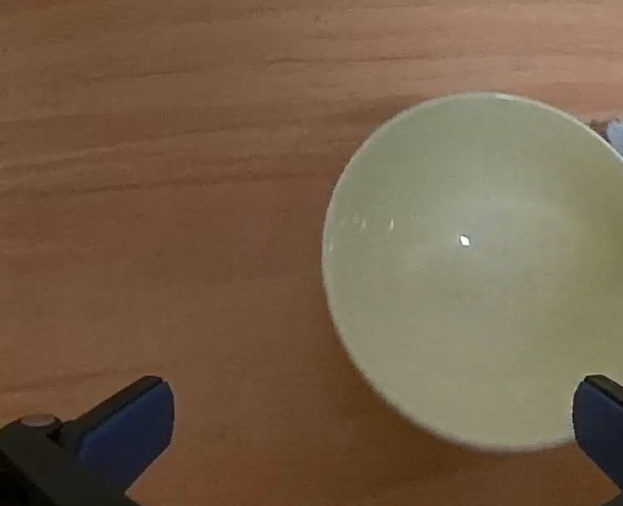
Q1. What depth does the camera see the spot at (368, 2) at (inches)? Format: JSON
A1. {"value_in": 11.5}

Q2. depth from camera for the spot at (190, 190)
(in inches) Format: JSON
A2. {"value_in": 10.2}

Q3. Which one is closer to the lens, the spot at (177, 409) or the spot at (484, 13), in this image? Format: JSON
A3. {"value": "spot at (177, 409)"}

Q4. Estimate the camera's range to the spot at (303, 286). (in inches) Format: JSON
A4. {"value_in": 9.7}

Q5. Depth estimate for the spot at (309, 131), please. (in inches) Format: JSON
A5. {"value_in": 10.5}

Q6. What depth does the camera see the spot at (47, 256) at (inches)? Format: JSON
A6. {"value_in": 9.8}

